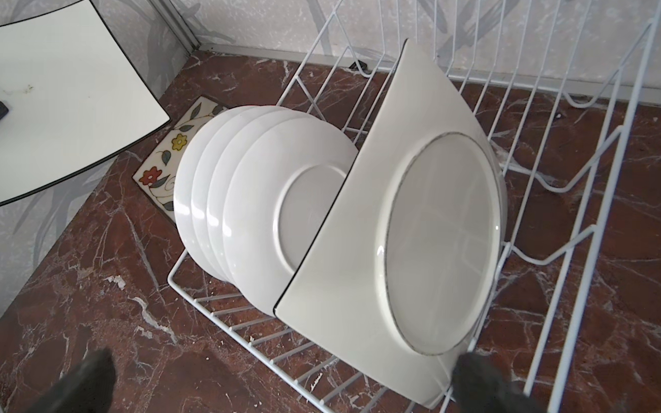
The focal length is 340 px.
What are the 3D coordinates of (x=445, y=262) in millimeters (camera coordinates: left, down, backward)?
(-84, 38, -283)

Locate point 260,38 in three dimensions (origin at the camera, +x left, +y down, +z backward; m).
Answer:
(0.150, -0.334, -0.684)

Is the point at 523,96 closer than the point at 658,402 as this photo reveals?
No

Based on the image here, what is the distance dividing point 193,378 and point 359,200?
0.351 meters

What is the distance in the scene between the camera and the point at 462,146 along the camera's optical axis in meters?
0.284

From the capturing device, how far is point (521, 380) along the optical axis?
355 mm

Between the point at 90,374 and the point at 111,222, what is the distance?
0.622m

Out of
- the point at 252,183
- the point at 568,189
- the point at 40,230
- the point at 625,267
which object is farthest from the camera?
the point at 40,230

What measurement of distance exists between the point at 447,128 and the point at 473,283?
0.126 metres

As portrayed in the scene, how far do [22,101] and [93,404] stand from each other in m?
0.440

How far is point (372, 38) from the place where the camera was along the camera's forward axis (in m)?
0.558

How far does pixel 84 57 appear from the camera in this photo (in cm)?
39.3

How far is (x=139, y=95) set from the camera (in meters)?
0.409

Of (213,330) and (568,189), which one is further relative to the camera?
(213,330)

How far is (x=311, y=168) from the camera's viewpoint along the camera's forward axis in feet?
1.123

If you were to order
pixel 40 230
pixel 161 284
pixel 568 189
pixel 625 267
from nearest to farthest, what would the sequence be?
pixel 625 267 → pixel 568 189 → pixel 161 284 → pixel 40 230

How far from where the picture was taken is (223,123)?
0.346 metres

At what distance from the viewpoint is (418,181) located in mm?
249

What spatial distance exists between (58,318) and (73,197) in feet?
0.862

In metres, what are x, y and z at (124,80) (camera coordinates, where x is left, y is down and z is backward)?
(0.274, -0.157, -0.407)

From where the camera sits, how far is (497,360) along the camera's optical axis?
0.365 metres

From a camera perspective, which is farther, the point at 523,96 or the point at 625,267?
the point at 523,96

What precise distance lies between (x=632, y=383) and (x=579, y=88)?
0.296 metres
